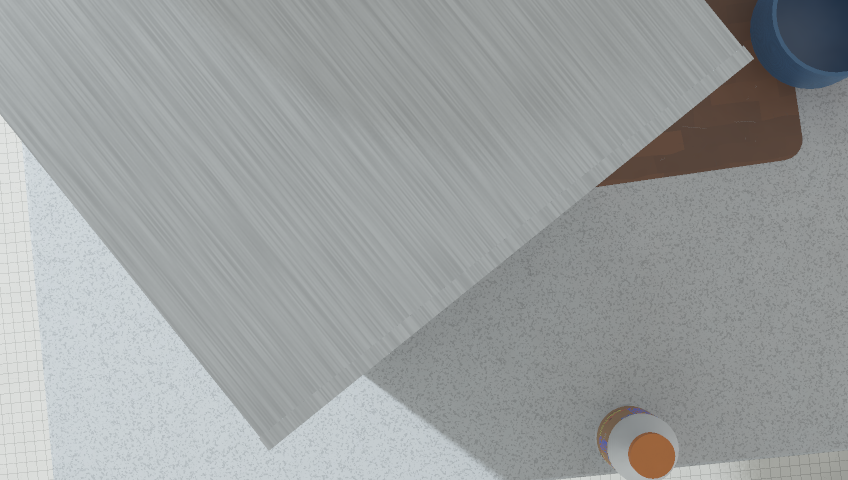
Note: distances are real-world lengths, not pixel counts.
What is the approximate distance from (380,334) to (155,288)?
0.084 meters

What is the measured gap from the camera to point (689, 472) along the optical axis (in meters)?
2.167

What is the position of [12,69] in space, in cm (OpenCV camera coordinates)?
(-15.1, -6.2, 61.7)

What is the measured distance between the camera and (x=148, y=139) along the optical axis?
2.022ft

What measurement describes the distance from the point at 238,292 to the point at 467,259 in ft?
0.277

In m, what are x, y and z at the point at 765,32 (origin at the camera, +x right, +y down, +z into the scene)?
(0.248, -0.151, 1.223)

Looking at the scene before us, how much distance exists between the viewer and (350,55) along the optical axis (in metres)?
0.617

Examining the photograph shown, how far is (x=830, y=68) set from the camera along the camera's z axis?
1.270 metres

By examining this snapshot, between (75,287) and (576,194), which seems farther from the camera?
(75,287)

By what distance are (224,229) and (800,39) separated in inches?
29.93

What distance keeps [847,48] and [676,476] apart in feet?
3.287

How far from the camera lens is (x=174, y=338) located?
4.162ft

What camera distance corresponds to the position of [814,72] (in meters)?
1.194

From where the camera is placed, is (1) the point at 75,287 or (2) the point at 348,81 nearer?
(2) the point at 348,81

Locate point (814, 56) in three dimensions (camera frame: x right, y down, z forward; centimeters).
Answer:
(29.4, -13.8, 127.0)

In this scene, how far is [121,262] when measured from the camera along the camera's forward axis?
0.615 m

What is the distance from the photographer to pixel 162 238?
2.019ft

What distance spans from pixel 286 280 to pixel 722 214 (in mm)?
713

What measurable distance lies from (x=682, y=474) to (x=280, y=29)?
1.641 meters

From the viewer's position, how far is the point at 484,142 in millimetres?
617
